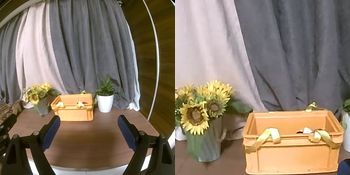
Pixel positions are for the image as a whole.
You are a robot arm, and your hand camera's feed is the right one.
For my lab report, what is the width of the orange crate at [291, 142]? 28.5 centimeters
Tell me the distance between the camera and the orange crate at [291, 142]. 53.7 centimeters
